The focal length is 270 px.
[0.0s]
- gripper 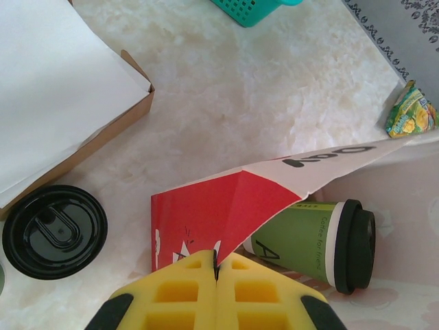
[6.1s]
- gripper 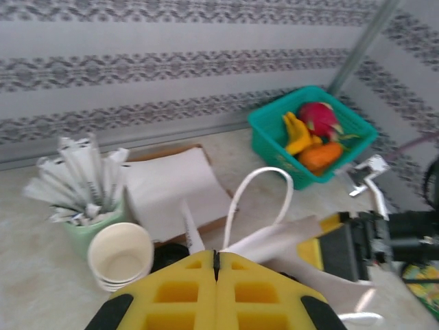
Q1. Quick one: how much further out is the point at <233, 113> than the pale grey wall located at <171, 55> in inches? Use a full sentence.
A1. The difference in camera distance, the point at <233, 113> minus the pale grey wall located at <171, 55>, is 9.5 in.

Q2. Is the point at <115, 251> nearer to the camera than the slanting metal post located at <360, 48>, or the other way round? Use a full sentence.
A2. Comparing how far the slanting metal post located at <360, 48> and the point at <115, 251> are from the camera, the nearer is the point at <115, 251>.

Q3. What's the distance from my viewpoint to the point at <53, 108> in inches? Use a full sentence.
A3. From the viewpoint of this photo, the point at <53, 108> is 22.5 in away.

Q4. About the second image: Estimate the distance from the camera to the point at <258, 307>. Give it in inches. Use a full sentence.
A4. The depth of the point at <258, 307> is 2.4 in.

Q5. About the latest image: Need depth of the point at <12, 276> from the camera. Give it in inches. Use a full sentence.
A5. The range from the camera to the point at <12, 276> is 18.6 in.

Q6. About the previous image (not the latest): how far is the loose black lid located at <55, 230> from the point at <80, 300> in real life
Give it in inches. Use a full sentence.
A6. The point at <80, 300> and the loose black lid located at <55, 230> sit about 3.2 in from each other.

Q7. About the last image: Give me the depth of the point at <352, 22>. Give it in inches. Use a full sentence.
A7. Looking through the camera, the point at <352, 22> is about 29.2 in away.

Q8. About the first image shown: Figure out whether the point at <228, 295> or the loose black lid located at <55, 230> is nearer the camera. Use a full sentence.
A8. Weighing the loose black lid located at <55, 230> against the point at <228, 295> for camera distance, the nearer is the point at <228, 295>.

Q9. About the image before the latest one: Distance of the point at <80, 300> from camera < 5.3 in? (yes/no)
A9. no

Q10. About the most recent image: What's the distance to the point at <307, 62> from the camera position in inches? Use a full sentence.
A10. Along the camera's viewing axis, the point at <307, 62> is 31.2 in out.

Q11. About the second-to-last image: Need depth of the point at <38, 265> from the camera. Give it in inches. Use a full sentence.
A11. The estimated depth of the point at <38, 265> from the camera is 9.7 in.

